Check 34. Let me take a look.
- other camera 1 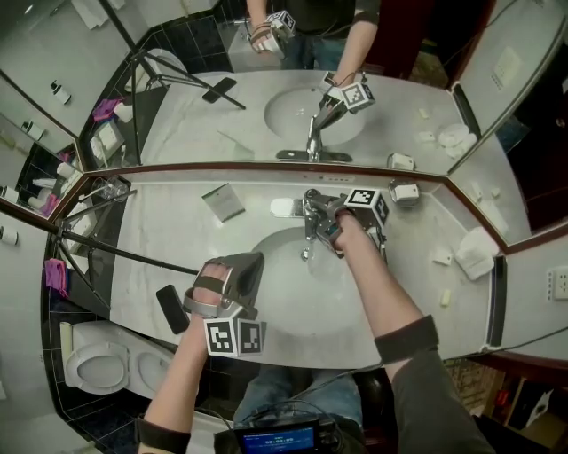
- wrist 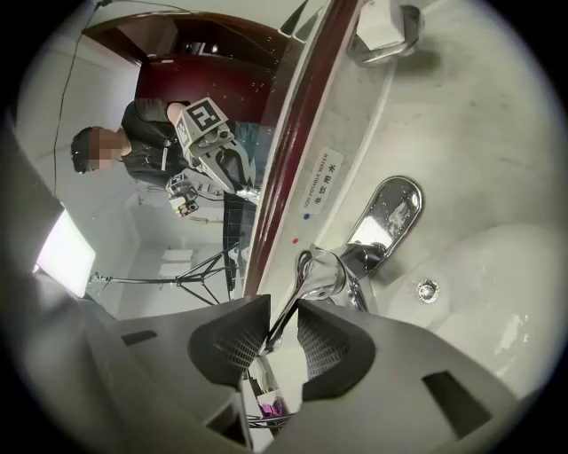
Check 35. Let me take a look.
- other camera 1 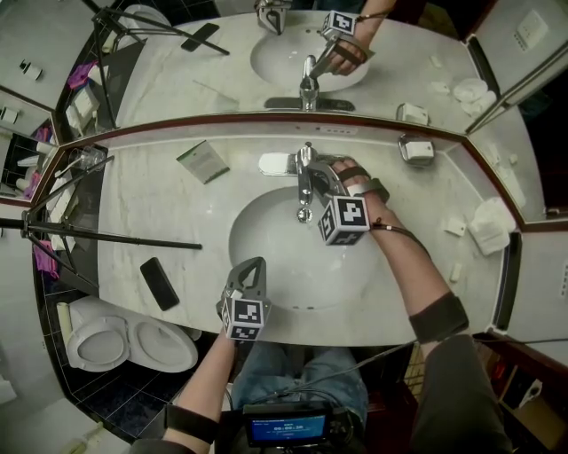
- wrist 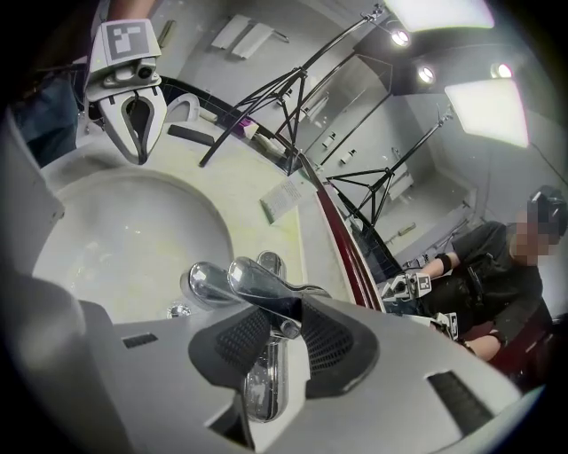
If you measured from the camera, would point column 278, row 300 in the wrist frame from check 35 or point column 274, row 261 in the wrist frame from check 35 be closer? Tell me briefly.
Should be point column 278, row 300 in the wrist frame from check 35.
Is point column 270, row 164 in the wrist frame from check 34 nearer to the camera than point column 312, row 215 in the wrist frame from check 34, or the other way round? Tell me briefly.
Point column 270, row 164 in the wrist frame from check 34, I think.
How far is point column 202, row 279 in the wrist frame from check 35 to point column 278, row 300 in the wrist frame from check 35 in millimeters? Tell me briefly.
It comes to 60 mm.
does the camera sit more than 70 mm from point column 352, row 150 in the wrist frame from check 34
yes
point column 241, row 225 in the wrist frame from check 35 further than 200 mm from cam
yes
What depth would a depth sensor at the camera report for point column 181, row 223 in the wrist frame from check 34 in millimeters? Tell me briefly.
Depth: 1406 mm.
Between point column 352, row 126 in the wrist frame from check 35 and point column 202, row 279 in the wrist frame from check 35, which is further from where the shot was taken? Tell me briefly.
The more distant is point column 352, row 126 in the wrist frame from check 35.
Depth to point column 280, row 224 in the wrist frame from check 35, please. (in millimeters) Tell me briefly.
372 mm from the camera.
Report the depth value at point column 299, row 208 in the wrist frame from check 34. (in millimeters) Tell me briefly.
Maybe 199 mm.
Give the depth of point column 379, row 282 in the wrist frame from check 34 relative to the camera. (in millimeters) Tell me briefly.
It's about 157 mm away.
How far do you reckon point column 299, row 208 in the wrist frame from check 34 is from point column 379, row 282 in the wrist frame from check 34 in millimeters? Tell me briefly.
Roughly 159 mm in a straight line.
